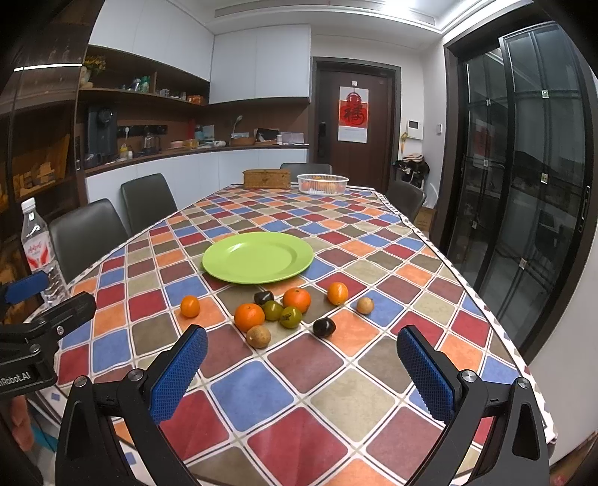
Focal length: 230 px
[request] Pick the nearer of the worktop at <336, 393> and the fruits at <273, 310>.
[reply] the worktop
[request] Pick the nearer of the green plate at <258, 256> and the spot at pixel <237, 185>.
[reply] the green plate at <258, 256>
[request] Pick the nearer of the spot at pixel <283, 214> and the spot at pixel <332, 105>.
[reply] the spot at pixel <283, 214>
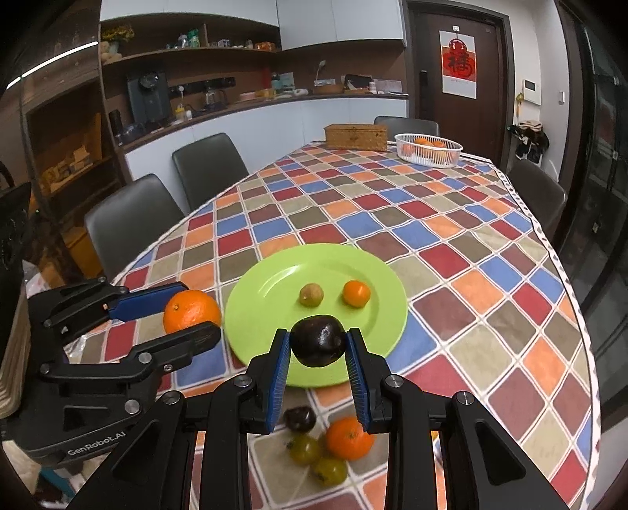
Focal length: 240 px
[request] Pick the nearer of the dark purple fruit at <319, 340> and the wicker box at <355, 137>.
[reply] the dark purple fruit
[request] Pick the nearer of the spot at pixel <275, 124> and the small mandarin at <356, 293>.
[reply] the small mandarin at <356, 293>
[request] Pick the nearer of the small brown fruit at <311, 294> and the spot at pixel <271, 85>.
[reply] the small brown fruit at <311, 294>
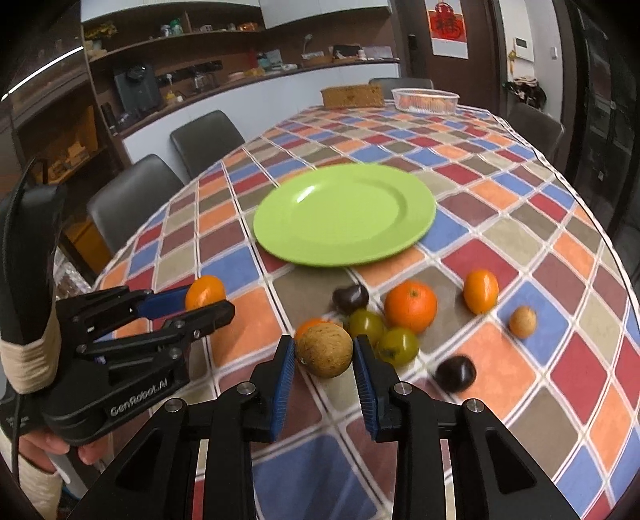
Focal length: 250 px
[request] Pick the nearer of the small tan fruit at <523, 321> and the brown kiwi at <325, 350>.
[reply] the brown kiwi
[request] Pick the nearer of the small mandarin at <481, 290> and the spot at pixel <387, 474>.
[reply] the spot at pixel <387, 474>
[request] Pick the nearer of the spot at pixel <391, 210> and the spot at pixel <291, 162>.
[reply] the spot at pixel <391, 210>
